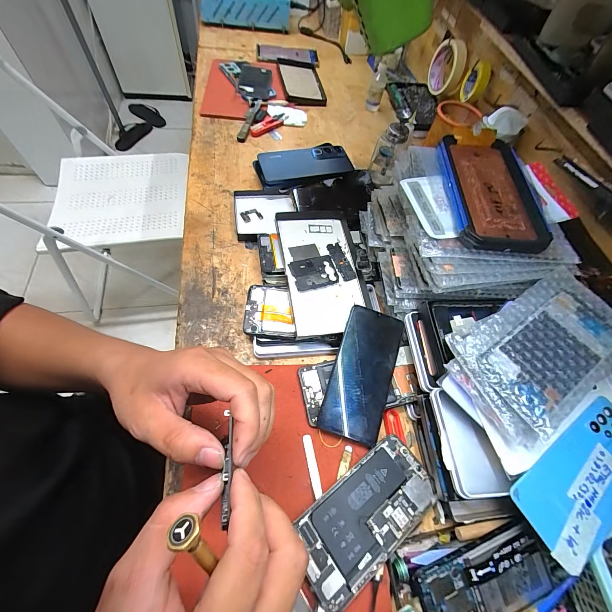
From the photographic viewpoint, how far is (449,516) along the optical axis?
30.5 centimetres

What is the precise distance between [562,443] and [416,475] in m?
0.14

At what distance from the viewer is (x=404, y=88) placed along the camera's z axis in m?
0.67

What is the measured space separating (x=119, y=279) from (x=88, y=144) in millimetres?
485

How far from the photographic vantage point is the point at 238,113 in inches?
24.35

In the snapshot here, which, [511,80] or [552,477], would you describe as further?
[511,80]

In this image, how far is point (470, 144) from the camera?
0.36 metres

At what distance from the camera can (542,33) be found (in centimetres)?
37.5

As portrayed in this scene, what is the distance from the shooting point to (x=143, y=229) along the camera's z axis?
0.79 m

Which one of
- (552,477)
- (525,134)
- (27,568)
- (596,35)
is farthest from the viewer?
(525,134)

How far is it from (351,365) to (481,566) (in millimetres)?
216

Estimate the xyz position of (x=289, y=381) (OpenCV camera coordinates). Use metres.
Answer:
(-0.021, 0.095, 0.360)

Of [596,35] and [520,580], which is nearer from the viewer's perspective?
[520,580]

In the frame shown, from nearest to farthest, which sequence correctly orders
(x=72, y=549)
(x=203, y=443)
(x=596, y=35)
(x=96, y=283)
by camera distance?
(x=203, y=443), (x=72, y=549), (x=596, y=35), (x=96, y=283)

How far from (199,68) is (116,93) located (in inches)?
45.70

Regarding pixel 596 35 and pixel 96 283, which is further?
pixel 96 283

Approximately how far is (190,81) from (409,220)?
2061mm

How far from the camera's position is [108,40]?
1761 mm

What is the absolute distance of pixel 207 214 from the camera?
48.1cm

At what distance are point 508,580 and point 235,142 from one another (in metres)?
0.73

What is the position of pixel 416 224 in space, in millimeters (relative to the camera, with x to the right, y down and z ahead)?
(127, -93, 332)

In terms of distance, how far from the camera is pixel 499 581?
267mm

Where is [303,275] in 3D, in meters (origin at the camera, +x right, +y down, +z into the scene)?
(-0.003, -0.044, 0.410)
